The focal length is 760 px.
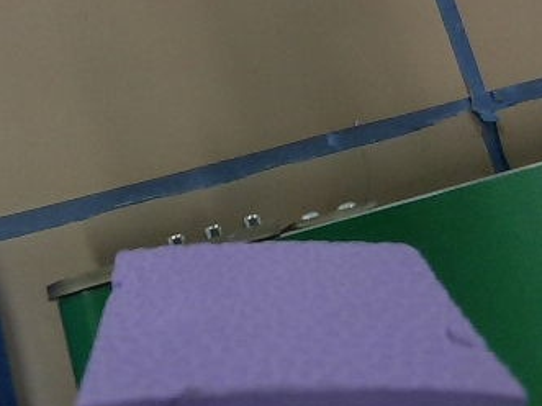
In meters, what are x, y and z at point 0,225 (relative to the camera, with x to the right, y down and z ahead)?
(-0.116, 0.010, 0.320)

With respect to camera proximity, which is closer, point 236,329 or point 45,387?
point 236,329

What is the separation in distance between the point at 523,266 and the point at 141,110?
17.3cm

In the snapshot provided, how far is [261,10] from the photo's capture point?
36.1 cm

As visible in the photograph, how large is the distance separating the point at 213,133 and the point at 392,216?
0.102 m

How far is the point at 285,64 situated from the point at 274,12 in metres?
0.027

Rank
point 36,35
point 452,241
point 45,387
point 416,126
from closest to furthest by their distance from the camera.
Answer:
point 452,241
point 45,387
point 36,35
point 416,126

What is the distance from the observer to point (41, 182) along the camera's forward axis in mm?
326

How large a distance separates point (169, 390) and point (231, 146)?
23.9cm

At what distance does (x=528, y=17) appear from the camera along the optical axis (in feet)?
1.277

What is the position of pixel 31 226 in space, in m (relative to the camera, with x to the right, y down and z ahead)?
(-0.103, 0.010, 0.322)

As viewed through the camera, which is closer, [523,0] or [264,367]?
[264,367]

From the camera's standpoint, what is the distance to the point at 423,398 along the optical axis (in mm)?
117

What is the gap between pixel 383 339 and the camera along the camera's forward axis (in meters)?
0.127

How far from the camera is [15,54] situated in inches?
13.15

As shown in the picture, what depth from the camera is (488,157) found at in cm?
37.1

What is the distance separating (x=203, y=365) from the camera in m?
0.117

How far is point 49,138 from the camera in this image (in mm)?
330

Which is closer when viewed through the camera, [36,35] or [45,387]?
[45,387]

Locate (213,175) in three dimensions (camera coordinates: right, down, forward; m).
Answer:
(-0.026, -0.012, 0.342)

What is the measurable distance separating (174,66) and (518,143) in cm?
17.0

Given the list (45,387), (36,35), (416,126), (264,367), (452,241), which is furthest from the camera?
(416,126)

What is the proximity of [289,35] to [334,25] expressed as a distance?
2.4cm
